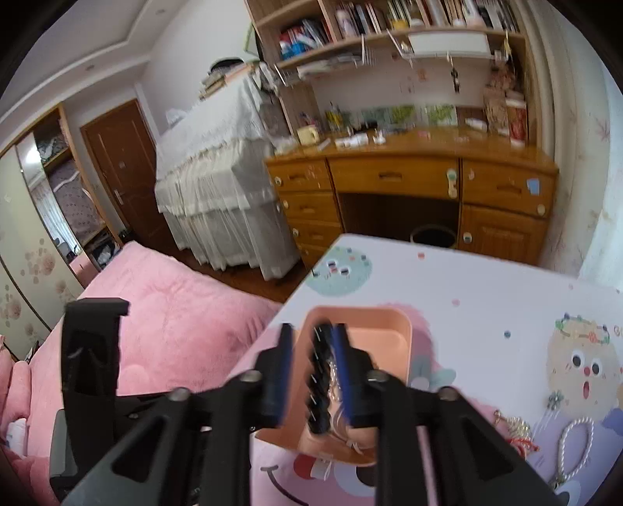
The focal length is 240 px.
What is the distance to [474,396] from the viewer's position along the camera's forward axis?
188mm

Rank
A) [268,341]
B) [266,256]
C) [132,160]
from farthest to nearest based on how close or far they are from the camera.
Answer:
[132,160], [266,256], [268,341]

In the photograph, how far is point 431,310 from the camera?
295mm

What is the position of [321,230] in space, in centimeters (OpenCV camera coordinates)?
(4.4, -18.3, 114.1)

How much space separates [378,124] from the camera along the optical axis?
3.610 feet

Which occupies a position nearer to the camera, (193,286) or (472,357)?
(472,357)

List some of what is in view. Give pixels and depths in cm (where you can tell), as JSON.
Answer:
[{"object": "black bracelet", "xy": [321, 382]}, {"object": "tray", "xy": [389, 323], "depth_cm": 28.0}]

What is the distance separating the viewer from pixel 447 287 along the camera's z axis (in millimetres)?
312

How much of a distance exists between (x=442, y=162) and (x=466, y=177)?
0.091 meters

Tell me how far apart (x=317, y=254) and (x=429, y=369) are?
3.529ft

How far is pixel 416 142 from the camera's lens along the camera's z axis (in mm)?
681

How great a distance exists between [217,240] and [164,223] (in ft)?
6.428

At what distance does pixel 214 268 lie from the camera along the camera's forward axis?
1.760 meters

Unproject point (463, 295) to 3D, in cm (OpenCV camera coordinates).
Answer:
(21.6, 3.9, 29.2)

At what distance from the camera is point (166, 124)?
206.5 cm

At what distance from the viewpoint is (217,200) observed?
1285mm

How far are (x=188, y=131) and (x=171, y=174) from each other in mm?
415

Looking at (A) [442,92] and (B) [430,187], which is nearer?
(B) [430,187]
